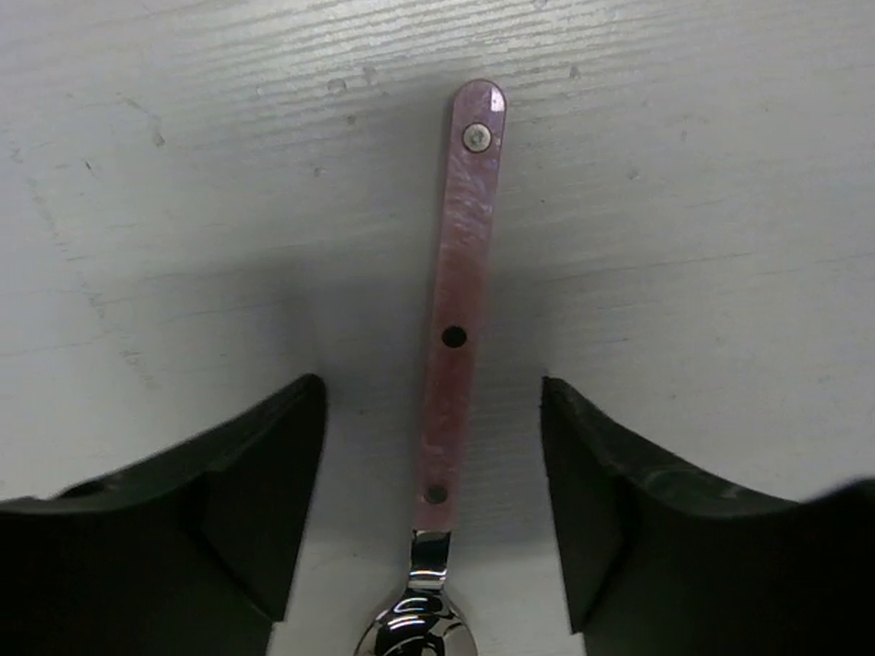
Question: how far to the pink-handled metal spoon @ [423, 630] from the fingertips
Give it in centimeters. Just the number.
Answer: 7.8

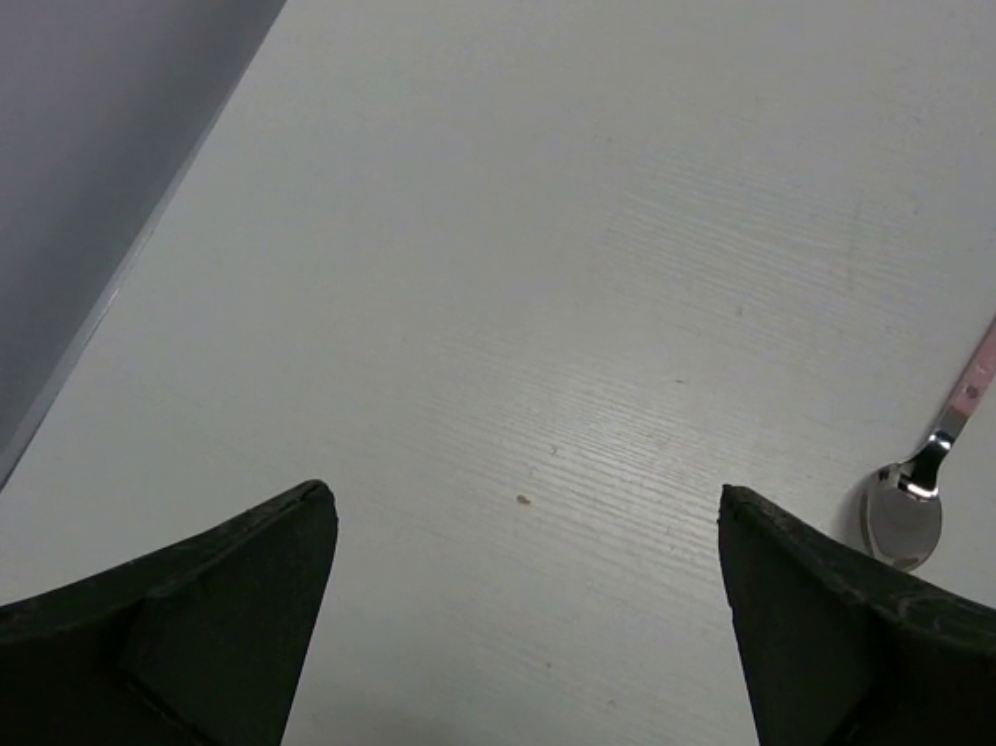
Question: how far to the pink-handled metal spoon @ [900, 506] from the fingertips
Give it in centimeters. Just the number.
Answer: 24.4

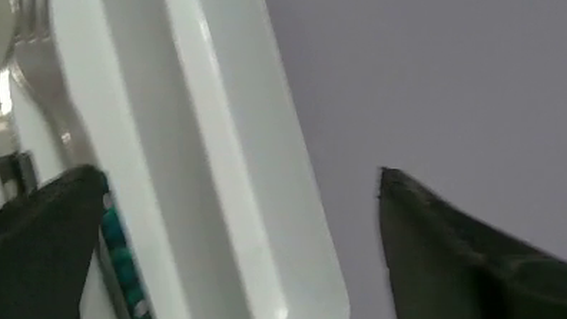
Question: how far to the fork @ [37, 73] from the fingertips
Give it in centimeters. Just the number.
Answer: 11.1

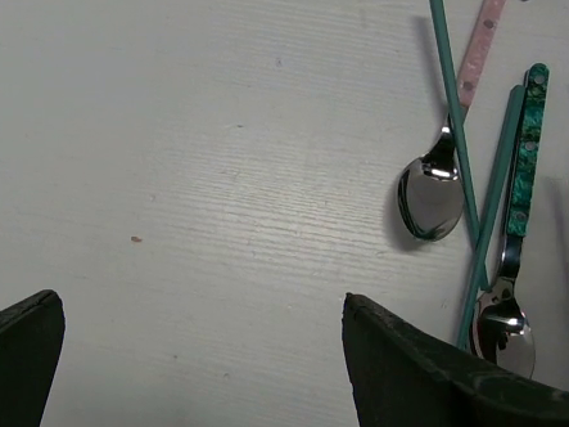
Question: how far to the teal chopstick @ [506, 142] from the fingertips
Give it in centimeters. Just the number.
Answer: 26.7

